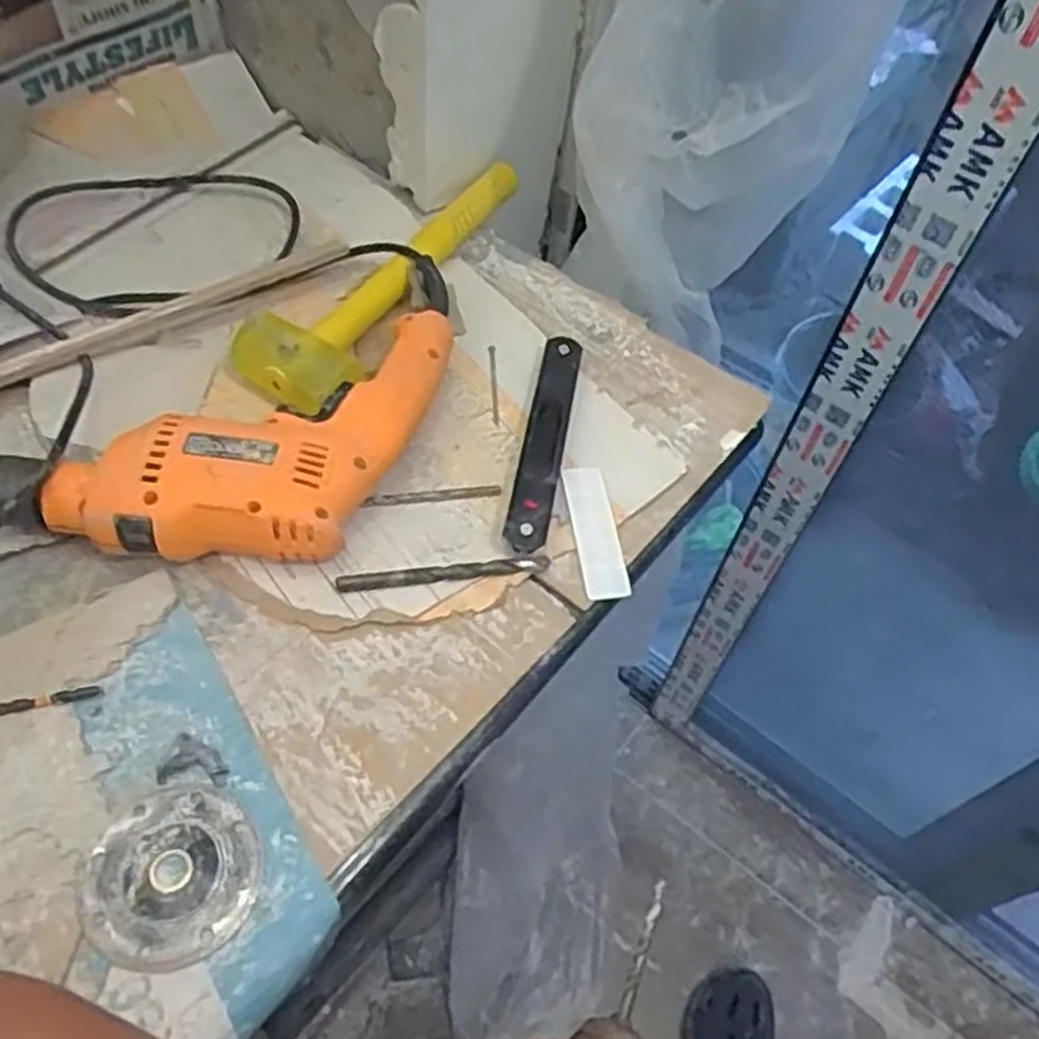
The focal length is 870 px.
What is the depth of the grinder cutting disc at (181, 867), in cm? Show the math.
Edge pixels: (170, 784), (170, 972)
True span parallel to the image plane ≈ 9.3 cm
Span in the image = 972 - 784 = 188 px
Depth = focal length · true span / span in the image = 870 · 9.3 / 188 = 43.0 cm
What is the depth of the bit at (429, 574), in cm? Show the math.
Edge pixels: (333, 585), (549, 562)
True span parallel to the image plane ≈ 13.4 cm
Span in the image = √((549 - 333)² + (585 - 562)²) = 217 px
Depth = focal length · true span / span in the image = 870 · 13.4 / 217 = 53.7 cm
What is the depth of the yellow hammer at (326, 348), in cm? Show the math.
Edge pixels: (227, 365), (517, 183)
True span parallel to the image plane ≈ 25.9 cm
Span in the image = √((517 - 227)² + (365 - 183)²) = 342 px
Depth = focal length · true span / span in the image = 870 · 25.9 / 342 = 65.9 cm
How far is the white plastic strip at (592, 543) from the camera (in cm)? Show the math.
Edge pixels: (580, 467), (610, 600)
True span parallel to the image plane ≈ 8.9 cm
Span in the image = √((610 - 580)² + (600 - 467)²) = 136 px
Depth = focal length · true span / span in the image = 870 · 8.9 / 136 = 56.9 cm
